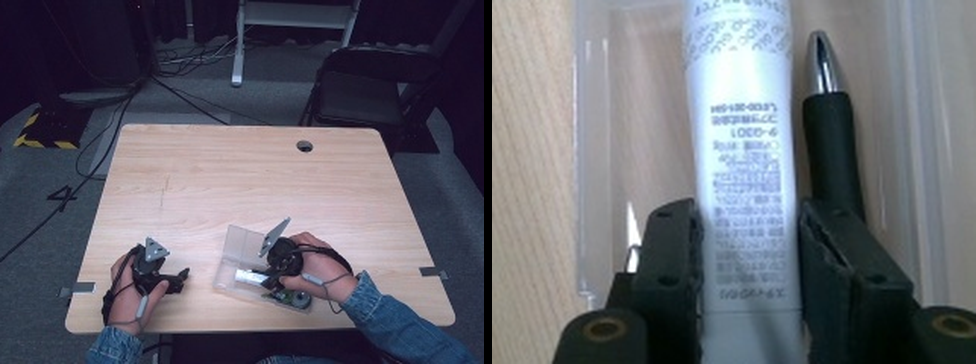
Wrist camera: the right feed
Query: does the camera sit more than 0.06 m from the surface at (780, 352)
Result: Yep
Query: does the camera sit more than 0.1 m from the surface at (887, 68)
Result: Yep
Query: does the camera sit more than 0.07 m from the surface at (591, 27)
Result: Yep
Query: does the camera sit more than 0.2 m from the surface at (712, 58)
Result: Nope
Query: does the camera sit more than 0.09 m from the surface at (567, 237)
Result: Yep
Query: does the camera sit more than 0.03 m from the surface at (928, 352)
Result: Yep
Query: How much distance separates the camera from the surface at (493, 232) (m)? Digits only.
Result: 0.134
